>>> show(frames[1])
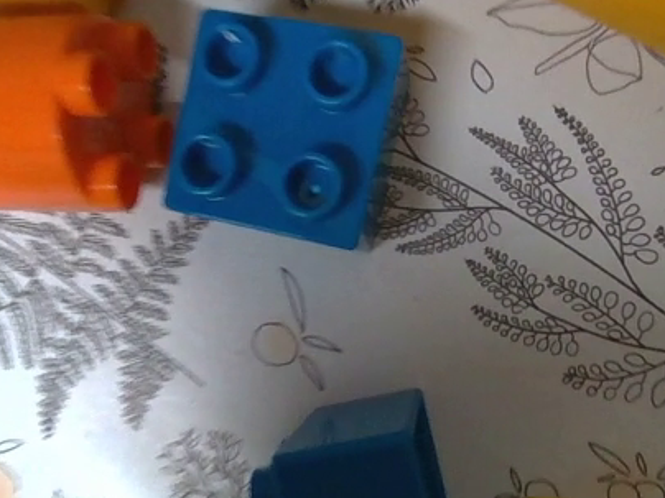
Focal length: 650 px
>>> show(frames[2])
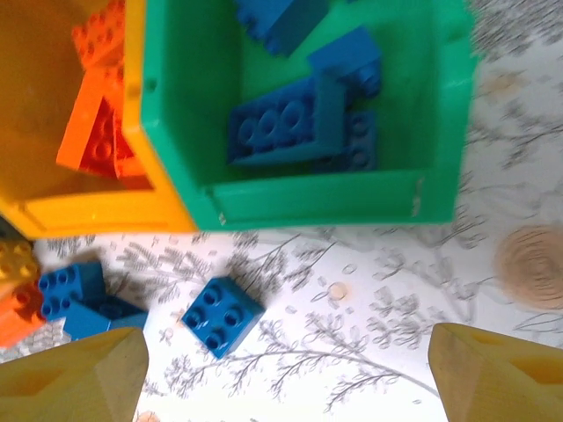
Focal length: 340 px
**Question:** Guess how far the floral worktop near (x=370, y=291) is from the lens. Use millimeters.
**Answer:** The depth is 179 millimetres.

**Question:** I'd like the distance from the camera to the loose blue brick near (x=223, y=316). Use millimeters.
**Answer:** Around 177 millimetres.

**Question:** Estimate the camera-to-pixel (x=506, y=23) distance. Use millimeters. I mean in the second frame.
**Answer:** It's roughly 175 millimetres from the lens.

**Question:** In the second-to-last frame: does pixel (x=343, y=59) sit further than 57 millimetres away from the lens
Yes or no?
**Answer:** Yes.

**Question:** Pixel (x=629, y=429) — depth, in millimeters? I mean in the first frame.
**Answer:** About 105 millimetres from the camera.

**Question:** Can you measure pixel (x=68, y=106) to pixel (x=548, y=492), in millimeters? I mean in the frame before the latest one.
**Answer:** Approximately 97 millimetres.

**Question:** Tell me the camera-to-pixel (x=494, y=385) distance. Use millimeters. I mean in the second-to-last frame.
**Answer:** Somewhere near 109 millimetres.

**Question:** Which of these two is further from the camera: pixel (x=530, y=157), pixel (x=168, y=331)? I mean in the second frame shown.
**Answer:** Pixel (x=168, y=331) is more distant.

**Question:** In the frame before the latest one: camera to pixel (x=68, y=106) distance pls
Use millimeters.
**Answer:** Pixel (x=68, y=106) sits about 91 millimetres away.

